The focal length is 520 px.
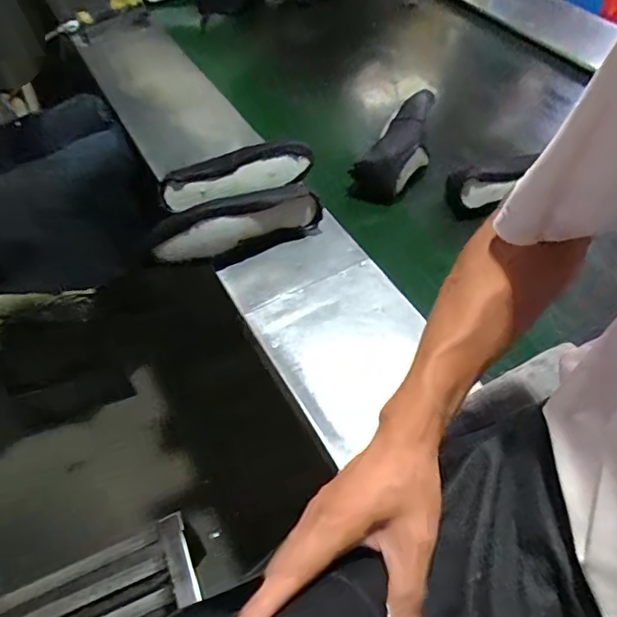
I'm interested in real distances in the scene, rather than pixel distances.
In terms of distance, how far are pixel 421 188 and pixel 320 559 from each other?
0.789m

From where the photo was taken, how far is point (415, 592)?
32.3cm

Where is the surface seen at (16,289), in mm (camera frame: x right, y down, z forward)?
(-629, -40, 1125)

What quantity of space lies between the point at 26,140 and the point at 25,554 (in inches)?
38.12

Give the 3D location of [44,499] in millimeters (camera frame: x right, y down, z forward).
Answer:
(-659, 479, 1306)

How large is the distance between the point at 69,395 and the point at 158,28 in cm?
106.6

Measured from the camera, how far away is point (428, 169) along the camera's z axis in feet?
3.232

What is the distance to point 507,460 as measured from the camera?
44.0 cm

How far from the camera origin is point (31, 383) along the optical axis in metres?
1.264

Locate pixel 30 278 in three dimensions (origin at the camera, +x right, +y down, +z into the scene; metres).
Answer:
(-0.590, -0.064, 1.109)

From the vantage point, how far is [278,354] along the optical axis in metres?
0.719

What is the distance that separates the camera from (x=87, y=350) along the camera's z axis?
1272 millimetres

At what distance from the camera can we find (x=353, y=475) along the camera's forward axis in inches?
14.27

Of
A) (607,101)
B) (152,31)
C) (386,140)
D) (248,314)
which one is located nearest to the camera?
(607,101)

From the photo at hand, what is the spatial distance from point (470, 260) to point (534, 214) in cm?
6.4

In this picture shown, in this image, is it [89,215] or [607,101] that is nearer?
[607,101]

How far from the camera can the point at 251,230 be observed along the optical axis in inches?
31.94

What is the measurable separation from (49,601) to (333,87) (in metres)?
2.070

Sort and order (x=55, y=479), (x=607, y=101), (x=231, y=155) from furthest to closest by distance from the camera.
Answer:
(x=55, y=479)
(x=231, y=155)
(x=607, y=101)

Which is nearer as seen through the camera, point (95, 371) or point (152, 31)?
point (95, 371)

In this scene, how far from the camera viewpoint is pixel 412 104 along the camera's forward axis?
1027 mm

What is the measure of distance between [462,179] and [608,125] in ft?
2.365

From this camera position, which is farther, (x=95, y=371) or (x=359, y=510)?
(x=95, y=371)
